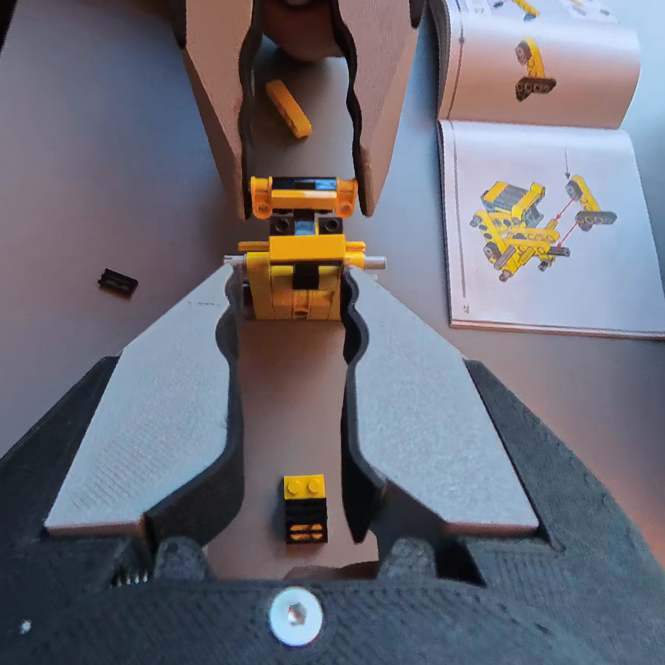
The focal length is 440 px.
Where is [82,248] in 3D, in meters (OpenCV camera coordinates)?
(-0.122, -0.041, 0.202)

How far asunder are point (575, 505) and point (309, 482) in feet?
0.397

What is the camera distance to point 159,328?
0.327ft

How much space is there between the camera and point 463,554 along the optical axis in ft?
0.212

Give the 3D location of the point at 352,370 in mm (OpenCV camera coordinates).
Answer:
(3, 8, 97)

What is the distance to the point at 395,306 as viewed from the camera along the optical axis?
11.4 cm

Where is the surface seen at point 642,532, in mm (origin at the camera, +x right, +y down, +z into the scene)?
(121, 78, 193)

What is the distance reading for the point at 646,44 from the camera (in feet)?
0.921

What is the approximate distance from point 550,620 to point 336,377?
14.4 cm

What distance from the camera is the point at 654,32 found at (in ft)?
0.935

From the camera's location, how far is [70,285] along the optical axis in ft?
0.644

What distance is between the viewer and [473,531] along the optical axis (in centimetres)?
6.7

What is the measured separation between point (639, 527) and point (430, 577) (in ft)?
0.581

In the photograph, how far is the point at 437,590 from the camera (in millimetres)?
55

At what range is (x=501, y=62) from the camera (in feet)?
0.765
